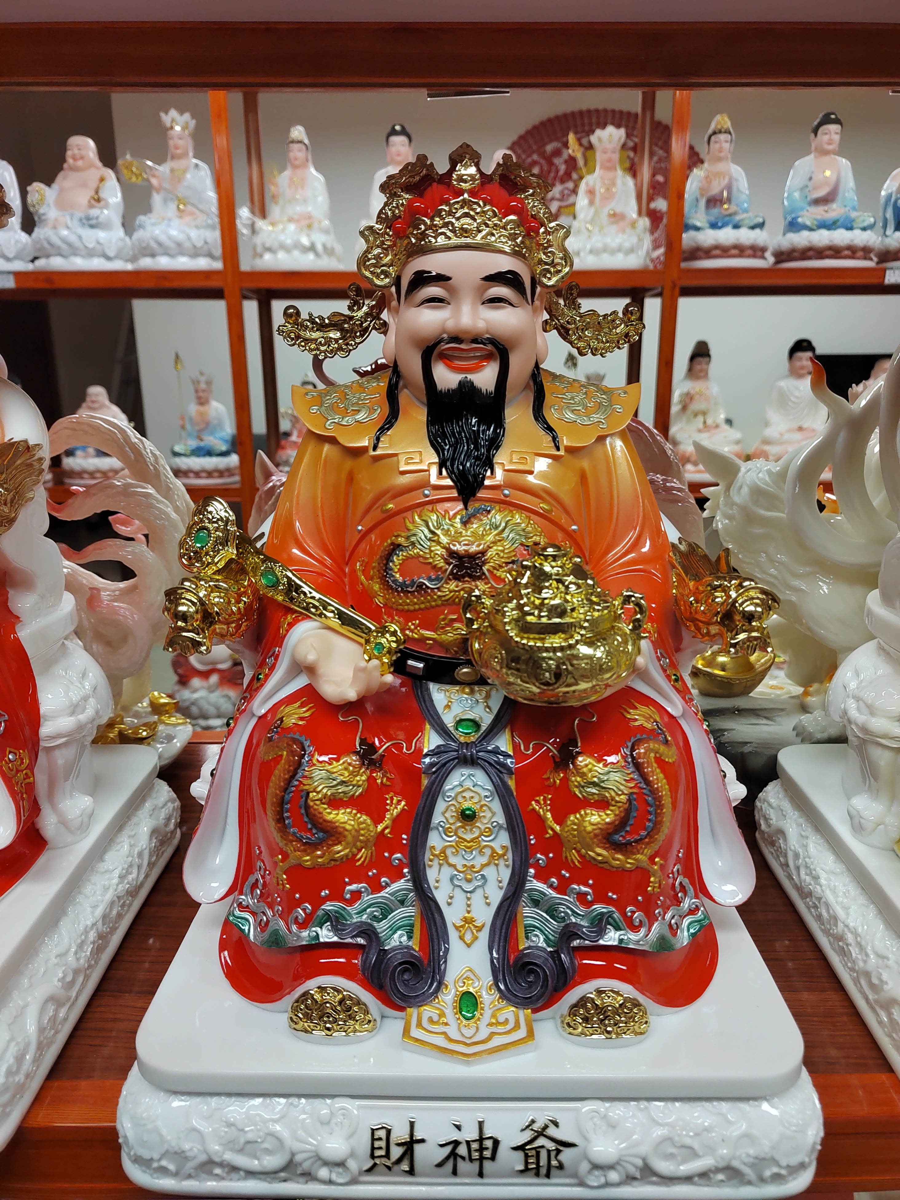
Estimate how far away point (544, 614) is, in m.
0.43
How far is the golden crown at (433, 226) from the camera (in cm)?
54.0
